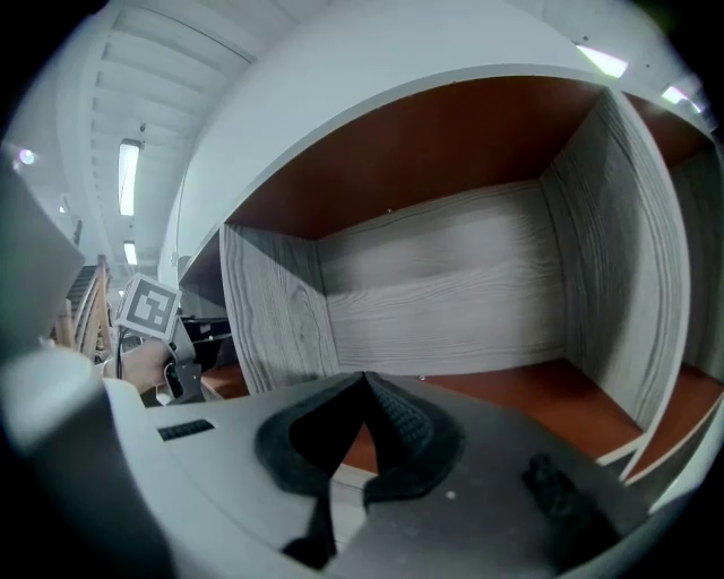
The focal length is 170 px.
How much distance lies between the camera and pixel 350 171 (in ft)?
0.360

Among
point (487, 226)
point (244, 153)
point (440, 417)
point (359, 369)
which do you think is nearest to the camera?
point (440, 417)

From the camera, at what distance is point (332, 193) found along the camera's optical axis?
0.443 feet

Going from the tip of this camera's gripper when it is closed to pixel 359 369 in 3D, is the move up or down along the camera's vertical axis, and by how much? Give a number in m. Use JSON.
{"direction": "down", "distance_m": 0.061}

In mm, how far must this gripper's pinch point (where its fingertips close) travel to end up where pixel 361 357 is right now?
129

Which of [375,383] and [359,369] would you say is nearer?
[375,383]

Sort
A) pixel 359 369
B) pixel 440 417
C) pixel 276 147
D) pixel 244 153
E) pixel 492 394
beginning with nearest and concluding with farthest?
1. pixel 440 417
2. pixel 492 394
3. pixel 359 369
4. pixel 276 147
5. pixel 244 153

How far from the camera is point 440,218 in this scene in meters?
0.171

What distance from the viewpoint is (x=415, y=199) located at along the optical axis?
16.9 centimetres

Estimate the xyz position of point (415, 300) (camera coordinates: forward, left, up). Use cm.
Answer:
(19.1, -5.9, -1.2)

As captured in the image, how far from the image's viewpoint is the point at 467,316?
6.59 inches

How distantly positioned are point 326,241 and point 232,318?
0.157 m

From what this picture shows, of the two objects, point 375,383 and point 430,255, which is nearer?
point 375,383

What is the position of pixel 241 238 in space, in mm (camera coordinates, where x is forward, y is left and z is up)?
(142, 120, 51)

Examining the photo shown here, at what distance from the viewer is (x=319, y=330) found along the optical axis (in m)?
0.222

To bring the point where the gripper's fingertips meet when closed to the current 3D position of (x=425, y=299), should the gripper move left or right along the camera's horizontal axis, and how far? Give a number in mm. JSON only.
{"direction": "right", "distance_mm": 76}

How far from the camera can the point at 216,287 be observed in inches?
13.57

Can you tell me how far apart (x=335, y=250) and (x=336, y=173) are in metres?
0.128

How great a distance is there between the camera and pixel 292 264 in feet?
0.655

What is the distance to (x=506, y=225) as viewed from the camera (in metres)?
0.142

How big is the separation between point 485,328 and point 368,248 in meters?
0.166

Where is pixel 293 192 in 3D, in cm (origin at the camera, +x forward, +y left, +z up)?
(12.0, 5.7, 7.7)

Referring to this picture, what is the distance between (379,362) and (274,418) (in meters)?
0.181

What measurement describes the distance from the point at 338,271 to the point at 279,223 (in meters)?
0.099

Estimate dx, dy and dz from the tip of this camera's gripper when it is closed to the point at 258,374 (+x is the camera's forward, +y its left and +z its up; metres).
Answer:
(0.028, 0.092, -0.027)

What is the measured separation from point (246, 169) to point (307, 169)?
1.373 ft

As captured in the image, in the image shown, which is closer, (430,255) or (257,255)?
(257,255)
